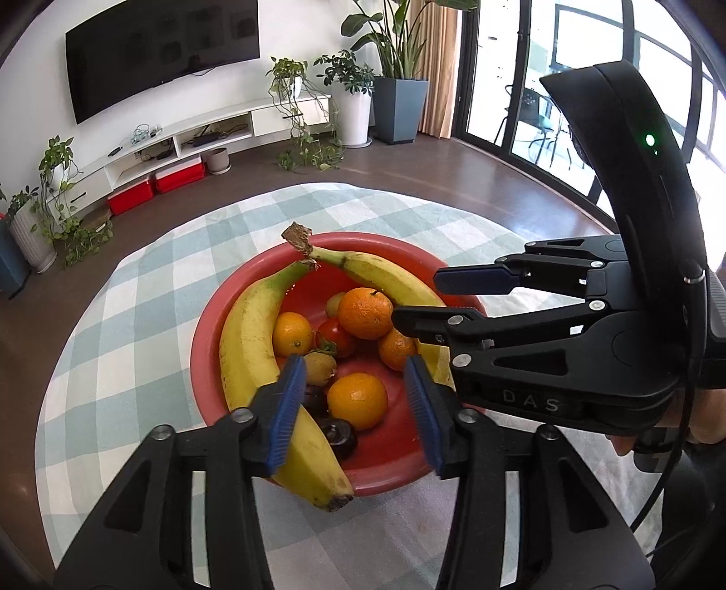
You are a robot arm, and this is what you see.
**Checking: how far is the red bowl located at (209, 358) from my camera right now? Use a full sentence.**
Relative to the camera, the red bowl located at (209, 358) sits at a depth of 15.6 cm.

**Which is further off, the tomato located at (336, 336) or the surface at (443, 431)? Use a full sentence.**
Of the tomato located at (336, 336) and the surface at (443, 431), the one with the larger depth is the tomato located at (336, 336).

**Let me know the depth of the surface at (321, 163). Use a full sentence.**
From where the picture was taken, the surface at (321, 163) is about 158.4 cm away.

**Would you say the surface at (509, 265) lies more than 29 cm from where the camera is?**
No.

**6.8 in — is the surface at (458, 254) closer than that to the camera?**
No.

